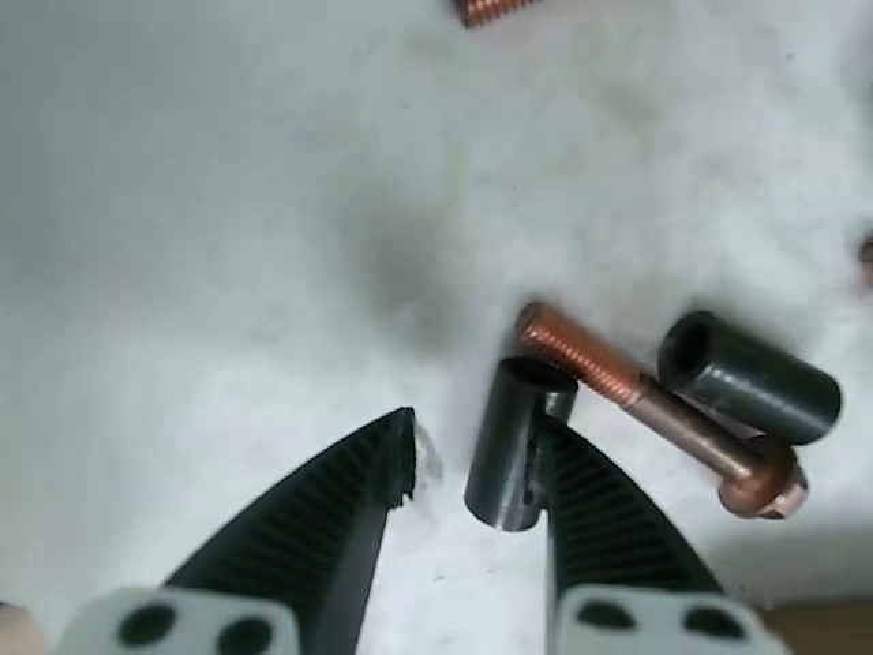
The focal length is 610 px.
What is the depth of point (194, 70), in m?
0.112
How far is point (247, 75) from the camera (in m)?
0.112
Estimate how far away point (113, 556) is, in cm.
15.5
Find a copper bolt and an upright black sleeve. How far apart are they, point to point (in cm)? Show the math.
Copper bolt: pixel (655, 411), depth ≈ 13.4 cm
Upright black sleeve: pixel (517, 442), depth ≈ 13.1 cm
Gap in the image plane ≈ 3.1 cm
Depth gap = 13.4 - 13.1 = 0.3 cm
Straight-line distance = √(gap in the image plane² + depth gap²) = √(3.1² + 0.3²) = 3.1 cm
